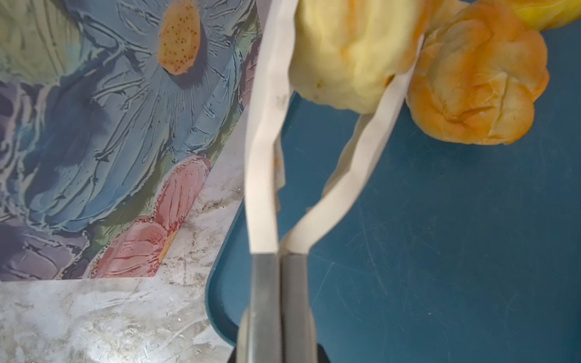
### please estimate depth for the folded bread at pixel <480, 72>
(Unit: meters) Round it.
roughly 0.20m

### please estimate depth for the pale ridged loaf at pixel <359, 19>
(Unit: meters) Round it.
roughly 0.08m

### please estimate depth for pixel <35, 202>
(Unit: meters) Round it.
roughly 0.12m

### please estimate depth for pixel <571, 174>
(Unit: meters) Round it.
roughly 0.23m

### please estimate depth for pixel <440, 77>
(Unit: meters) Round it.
roughly 0.20m

